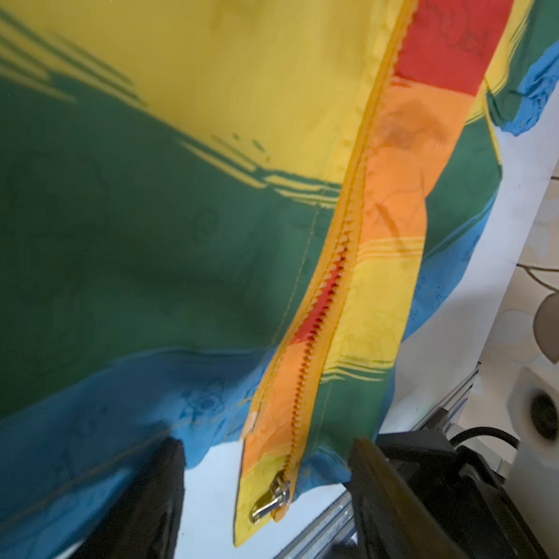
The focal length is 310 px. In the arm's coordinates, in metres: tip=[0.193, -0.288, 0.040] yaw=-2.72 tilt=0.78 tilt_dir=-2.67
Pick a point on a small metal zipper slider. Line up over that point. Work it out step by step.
Small metal zipper slider: pixel (276, 497)
Going straight down, the gripper lands at: (224, 419)
Gap right in the picture ≈ 0.032 m
Gap up in the picture ≈ -0.079 m
Picture right, in the arm's axes = (cos(yaw), sin(yaw)) = (cos(-2.72), sin(-2.72)) = (-0.912, -0.409)
Picture up, in the arm's axes = (-sin(yaw), cos(yaw)) = (0.409, -0.912)
Move = gap right × picture right + gap up × picture up = 0.032 × (-0.912, -0.409) + (-0.079) × (0.409, -0.912) = (-0.061, 0.059) m
New position = tip + move = (0.193, -0.288) + (-0.061, 0.059) = (0.132, -0.229) m
Length of the move = √((-0.061)² + 0.059²) = 0.085 m
Already lined up (within 0.02 m)? 0.085 ≥ 0.02, so no
